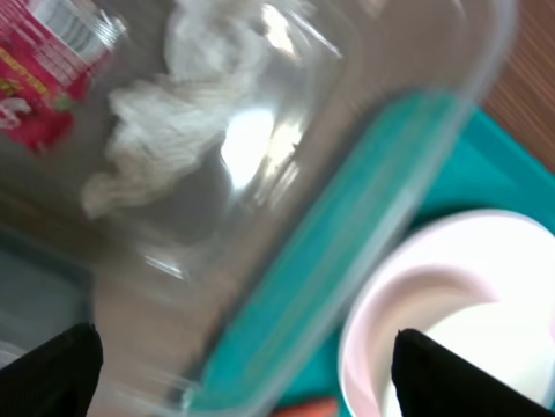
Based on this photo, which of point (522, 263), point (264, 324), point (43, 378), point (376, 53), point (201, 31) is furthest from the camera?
point (522, 263)

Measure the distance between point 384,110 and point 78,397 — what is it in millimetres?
215

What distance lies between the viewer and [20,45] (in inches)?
6.17

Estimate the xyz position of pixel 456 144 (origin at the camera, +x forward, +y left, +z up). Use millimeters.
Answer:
(253, -116, 42)

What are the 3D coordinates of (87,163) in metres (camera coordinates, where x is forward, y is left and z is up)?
(0.194, 0.102, 0.024)

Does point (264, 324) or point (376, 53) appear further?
point (264, 324)

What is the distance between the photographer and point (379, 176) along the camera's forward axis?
24.4 centimetres

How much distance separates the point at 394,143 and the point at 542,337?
0.158 metres

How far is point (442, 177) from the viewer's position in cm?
25.8

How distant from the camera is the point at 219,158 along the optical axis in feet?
0.699

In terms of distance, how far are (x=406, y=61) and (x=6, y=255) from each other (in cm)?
25.7

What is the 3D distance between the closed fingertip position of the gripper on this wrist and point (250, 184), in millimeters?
137

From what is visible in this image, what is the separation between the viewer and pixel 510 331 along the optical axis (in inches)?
9.84

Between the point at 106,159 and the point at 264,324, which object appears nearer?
the point at 106,159

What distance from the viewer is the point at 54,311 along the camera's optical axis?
0.685ft

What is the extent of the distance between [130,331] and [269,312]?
0.089 metres

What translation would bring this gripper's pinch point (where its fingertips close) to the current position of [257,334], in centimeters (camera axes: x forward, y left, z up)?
(15.4, 0.5, -4.9)

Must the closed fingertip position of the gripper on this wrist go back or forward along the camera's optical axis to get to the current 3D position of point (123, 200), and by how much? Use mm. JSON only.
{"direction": "forward", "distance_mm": 109}

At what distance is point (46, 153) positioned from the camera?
187mm

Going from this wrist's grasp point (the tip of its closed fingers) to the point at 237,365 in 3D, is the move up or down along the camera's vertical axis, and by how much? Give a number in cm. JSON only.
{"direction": "down", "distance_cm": 7.2}

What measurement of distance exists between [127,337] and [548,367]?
0.282 m

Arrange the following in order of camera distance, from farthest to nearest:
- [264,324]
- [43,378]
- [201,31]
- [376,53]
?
1. [264,324]
2. [376,53]
3. [201,31]
4. [43,378]

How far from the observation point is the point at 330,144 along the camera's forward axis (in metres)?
0.231

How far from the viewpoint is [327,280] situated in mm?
253

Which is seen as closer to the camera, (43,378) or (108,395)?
(43,378)

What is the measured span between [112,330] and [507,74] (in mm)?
301

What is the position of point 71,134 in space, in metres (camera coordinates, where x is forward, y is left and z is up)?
(0.188, 0.108, 0.038)
